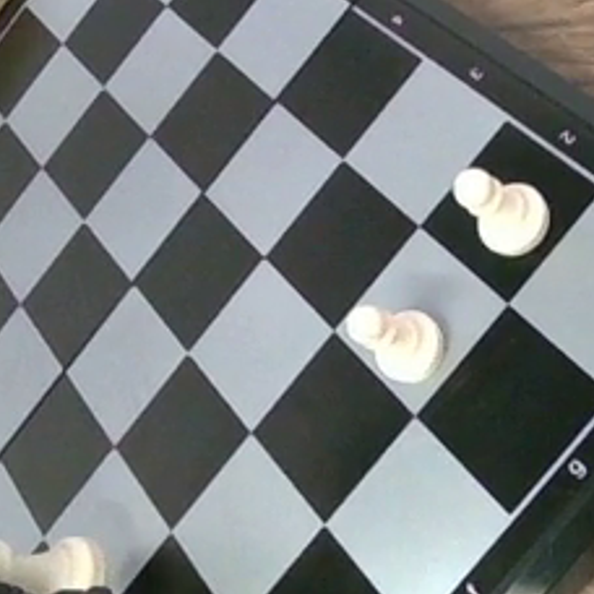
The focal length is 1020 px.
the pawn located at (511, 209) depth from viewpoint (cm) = 21.3
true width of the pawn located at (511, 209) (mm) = 15
